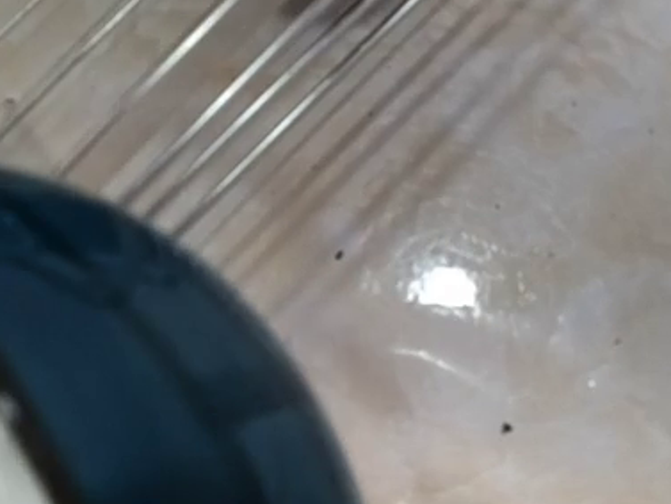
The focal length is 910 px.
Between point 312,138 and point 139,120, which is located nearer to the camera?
point 139,120

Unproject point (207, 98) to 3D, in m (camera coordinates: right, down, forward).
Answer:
(-0.043, -0.051, 0.298)

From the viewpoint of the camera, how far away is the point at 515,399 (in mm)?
253

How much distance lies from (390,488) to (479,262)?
7.0 cm

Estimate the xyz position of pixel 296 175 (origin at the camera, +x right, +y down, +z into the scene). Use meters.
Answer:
(-0.012, -0.024, 0.284)

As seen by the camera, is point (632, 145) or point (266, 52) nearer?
point (632, 145)

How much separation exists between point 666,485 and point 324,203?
0.130m

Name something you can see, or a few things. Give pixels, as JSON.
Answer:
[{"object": "bowl", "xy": [157, 389]}]

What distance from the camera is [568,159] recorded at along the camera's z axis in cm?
26.5

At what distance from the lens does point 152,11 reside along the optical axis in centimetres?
31.2

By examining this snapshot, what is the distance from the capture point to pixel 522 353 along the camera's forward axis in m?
0.256

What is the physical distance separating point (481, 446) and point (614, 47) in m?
0.128

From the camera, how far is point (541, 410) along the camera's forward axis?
25.1 cm

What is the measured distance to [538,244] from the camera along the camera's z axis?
0.261 meters

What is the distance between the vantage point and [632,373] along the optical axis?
24.7 centimetres

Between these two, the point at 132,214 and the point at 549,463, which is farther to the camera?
the point at 132,214

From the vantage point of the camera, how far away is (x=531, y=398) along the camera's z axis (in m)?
0.252

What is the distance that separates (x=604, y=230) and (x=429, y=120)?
63 millimetres
